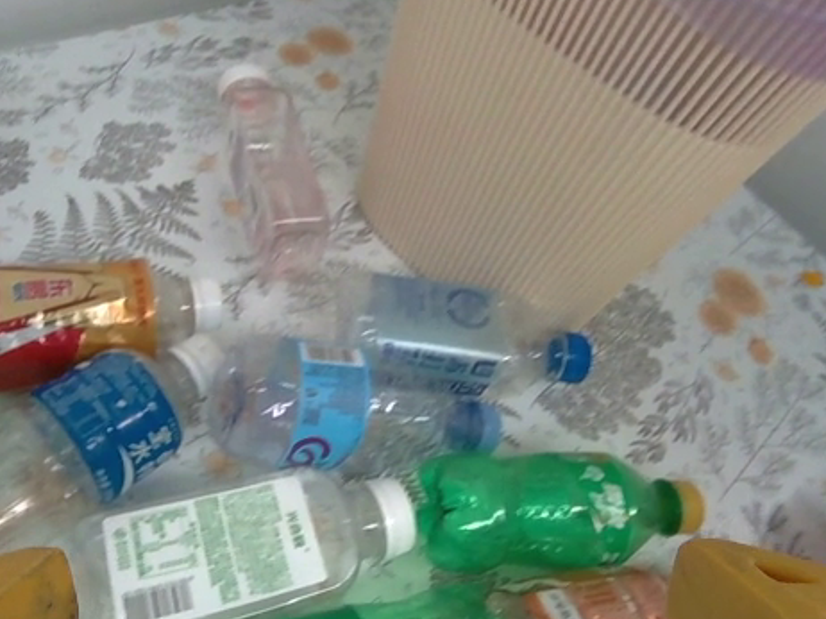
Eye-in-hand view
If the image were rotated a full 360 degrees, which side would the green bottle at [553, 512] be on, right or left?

Right.

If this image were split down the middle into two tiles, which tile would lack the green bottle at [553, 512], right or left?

Left.

